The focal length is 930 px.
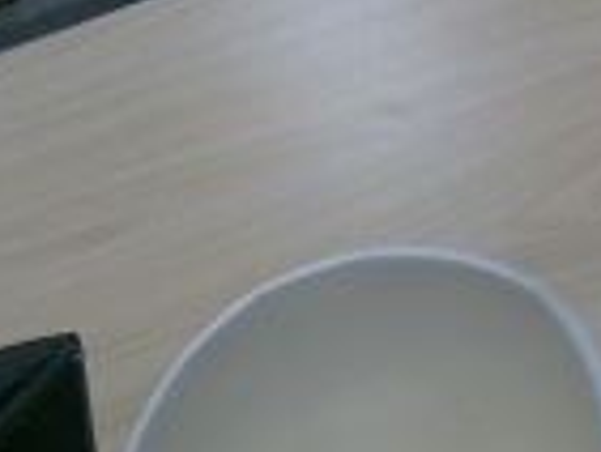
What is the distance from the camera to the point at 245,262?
269mm

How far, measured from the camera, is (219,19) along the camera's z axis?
13.36 inches

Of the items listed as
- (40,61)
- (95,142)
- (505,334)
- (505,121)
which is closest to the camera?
(505,334)

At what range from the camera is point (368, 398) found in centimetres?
17.3

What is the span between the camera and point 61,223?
0.983 feet

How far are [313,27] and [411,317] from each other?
0.18 m

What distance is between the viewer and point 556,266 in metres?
0.24

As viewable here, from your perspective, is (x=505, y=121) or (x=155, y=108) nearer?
(x=505, y=121)

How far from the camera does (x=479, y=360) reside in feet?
0.52

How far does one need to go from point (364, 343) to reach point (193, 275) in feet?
0.38

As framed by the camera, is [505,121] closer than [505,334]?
No

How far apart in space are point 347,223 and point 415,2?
0.09 m

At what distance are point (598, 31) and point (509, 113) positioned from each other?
42 millimetres

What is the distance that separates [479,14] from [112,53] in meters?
0.13

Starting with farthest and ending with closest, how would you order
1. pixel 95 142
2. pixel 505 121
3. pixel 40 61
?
pixel 40 61 > pixel 95 142 > pixel 505 121

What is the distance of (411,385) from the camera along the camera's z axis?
0.562ft

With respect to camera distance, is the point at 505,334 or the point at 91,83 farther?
the point at 91,83

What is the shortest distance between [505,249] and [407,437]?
7.9 centimetres

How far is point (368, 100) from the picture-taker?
0.29 meters

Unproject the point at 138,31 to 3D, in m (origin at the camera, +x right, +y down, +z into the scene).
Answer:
(-0.055, -0.067, 0.347)

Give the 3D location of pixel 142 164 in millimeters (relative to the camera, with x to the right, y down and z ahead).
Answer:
(-47, -19, 305)

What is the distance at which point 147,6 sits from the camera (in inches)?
13.99

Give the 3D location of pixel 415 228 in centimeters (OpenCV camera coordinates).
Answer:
(3.3, 0.1, 25.8)
